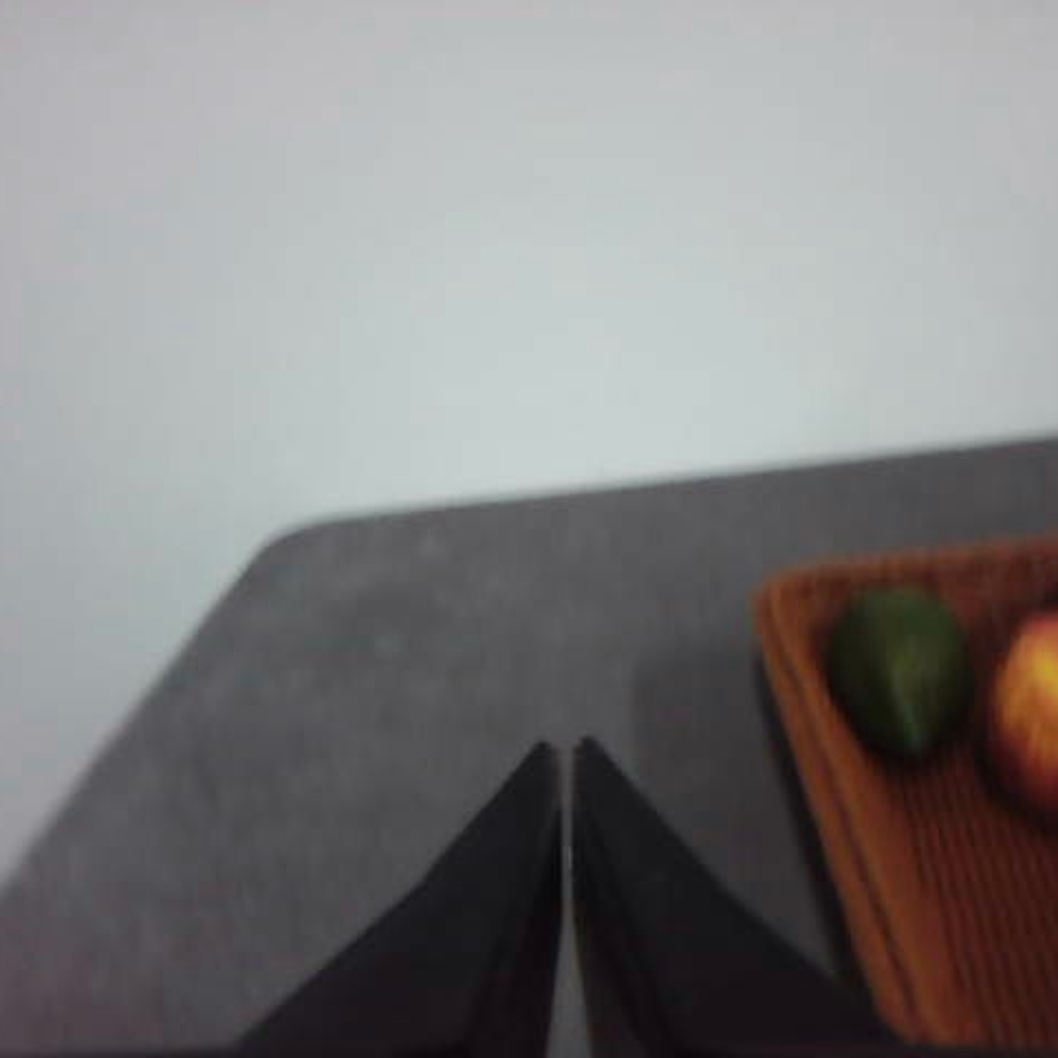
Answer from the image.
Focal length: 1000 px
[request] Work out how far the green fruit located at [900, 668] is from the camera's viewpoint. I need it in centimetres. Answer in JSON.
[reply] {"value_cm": 38.7}
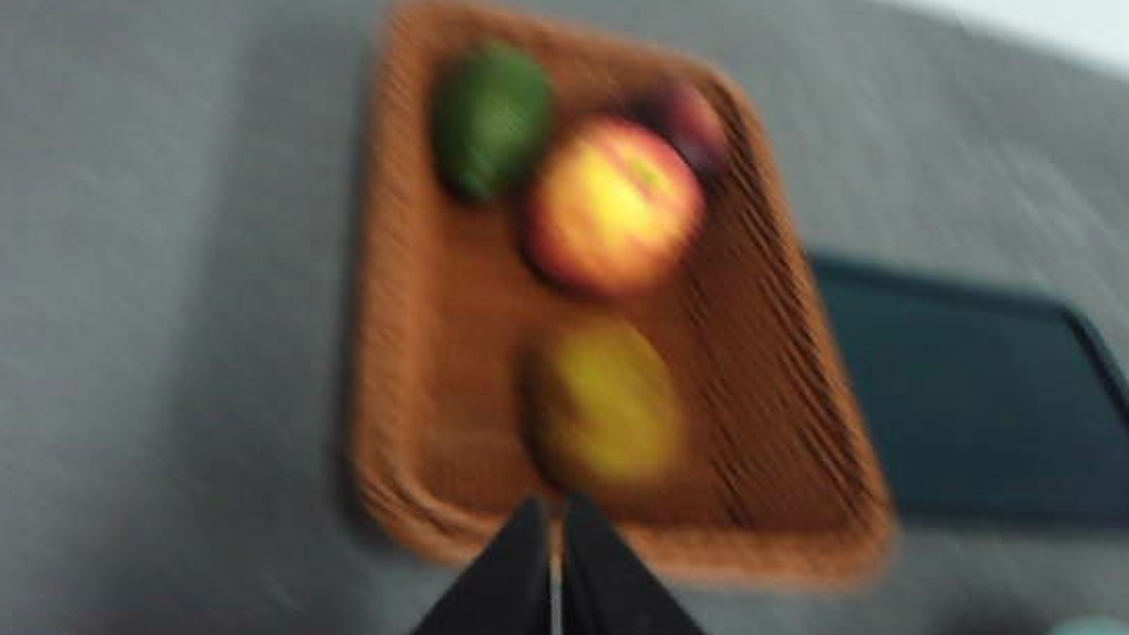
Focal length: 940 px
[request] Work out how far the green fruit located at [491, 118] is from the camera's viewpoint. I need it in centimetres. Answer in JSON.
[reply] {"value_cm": 40.8}
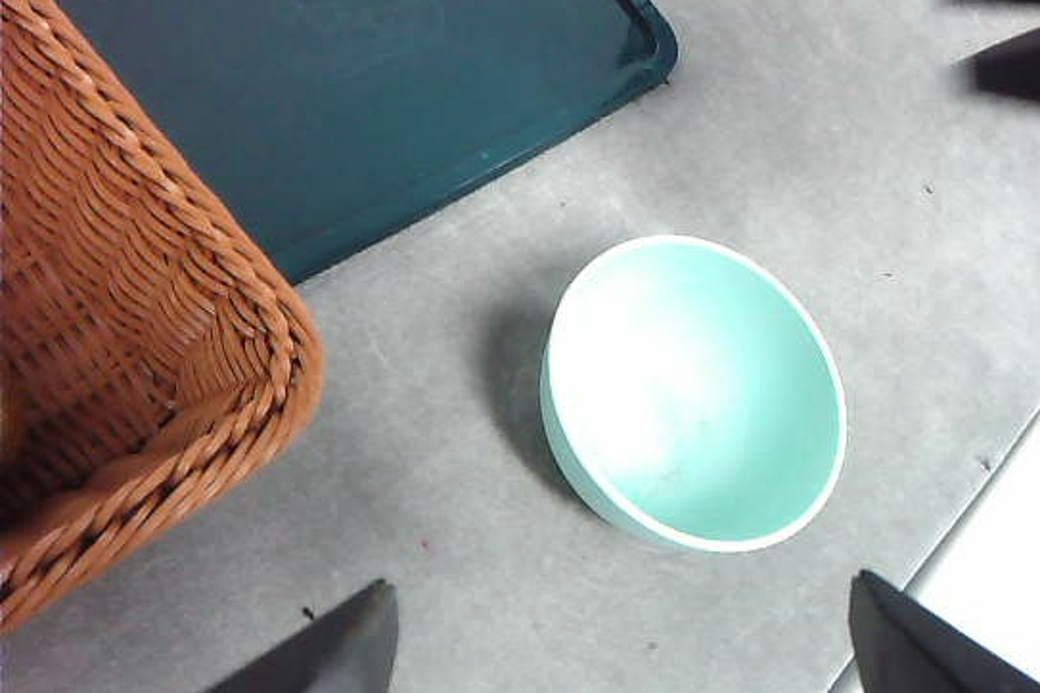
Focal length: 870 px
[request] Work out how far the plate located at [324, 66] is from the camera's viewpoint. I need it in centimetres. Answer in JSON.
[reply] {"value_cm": 35.1}
